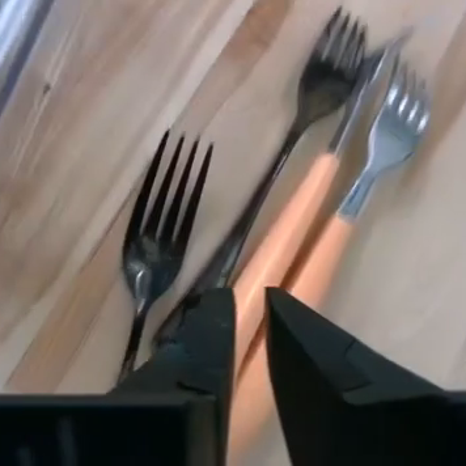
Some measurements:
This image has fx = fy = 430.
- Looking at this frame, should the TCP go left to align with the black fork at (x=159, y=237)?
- Yes.
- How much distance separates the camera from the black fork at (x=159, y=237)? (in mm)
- 166 millimetres.
